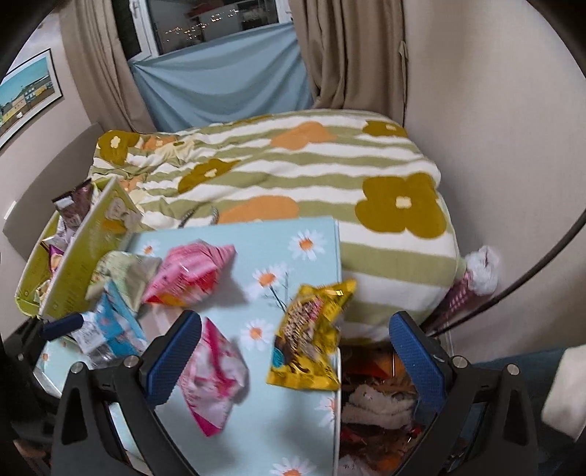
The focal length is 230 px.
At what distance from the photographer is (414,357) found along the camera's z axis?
0.078m

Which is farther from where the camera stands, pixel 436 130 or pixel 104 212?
pixel 436 130

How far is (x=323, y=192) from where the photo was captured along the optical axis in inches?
25.50

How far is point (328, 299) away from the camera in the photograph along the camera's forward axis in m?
0.209

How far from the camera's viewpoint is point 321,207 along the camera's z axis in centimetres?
61.2

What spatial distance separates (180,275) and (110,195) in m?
0.252

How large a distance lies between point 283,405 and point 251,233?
244 millimetres

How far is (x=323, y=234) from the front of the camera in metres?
0.321

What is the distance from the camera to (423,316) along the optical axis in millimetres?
504

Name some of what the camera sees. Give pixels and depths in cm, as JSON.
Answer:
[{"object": "pink pack", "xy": [190, 271], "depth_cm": 22.7}, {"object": "green pack", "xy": [128, 271], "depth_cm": 25.7}, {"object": "yellow pack", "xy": [311, 341], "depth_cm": 18.6}, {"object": "green-striped flowered blanket", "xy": [311, 176], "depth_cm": 70.9}, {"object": "blue-white pack", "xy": [110, 326], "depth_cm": 20.0}, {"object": "light-blue daisy tablecloth", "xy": [286, 234], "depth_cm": 33.1}]

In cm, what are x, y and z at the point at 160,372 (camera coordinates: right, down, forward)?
(-4.9, 4.5, 6.3)

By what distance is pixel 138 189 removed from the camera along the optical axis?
2.736 feet

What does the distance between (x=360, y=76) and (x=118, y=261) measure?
1.351 m

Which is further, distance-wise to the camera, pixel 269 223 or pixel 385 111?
pixel 385 111

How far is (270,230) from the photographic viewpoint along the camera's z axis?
1.114ft

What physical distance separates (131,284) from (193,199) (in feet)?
1.614

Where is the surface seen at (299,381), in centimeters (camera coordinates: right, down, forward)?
(0.5, 12.5, 18.8)

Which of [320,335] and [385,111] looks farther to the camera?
[385,111]
